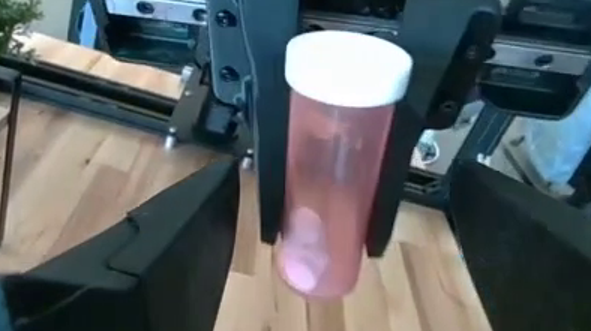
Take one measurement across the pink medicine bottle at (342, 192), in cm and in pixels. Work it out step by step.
Physical span: about 6.8 cm
Opposite edges: (338, 295), (350, 33)
Apparent span = sqrt((350 - 338)^2 + (295 - 33)^2) = 262 px
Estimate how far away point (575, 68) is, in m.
0.174
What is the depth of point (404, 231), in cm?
65.8
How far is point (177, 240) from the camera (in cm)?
6.7
